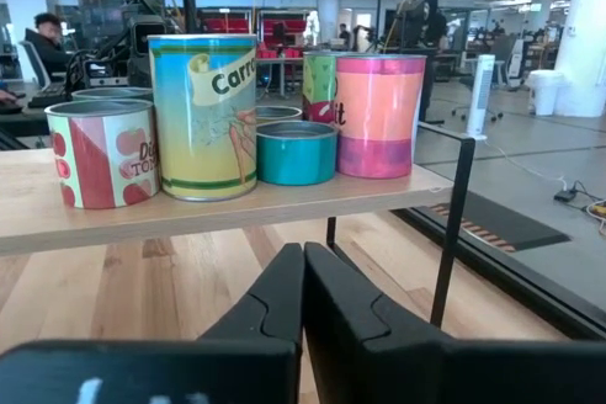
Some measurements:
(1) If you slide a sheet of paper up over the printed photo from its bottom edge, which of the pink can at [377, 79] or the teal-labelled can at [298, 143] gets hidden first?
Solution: The teal-labelled can.
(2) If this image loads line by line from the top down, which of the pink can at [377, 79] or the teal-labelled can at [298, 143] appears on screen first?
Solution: The pink can.
